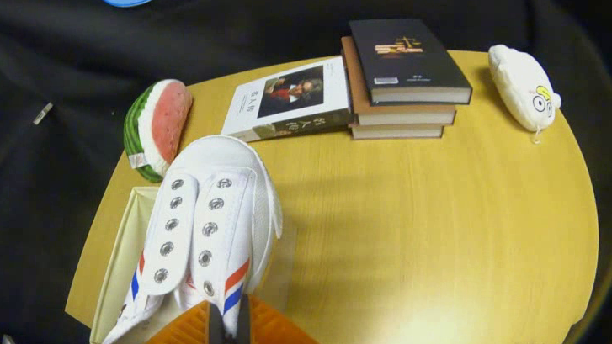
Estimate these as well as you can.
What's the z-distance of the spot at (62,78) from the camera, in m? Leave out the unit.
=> 0.652
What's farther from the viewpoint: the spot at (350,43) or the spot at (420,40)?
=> spot at (350,43)
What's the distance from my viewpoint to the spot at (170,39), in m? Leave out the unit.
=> 0.647
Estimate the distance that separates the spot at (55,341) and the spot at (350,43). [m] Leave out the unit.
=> 1.503
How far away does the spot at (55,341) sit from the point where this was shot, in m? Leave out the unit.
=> 0.525
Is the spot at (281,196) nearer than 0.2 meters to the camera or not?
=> No.
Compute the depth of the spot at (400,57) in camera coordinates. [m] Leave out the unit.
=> 0.420
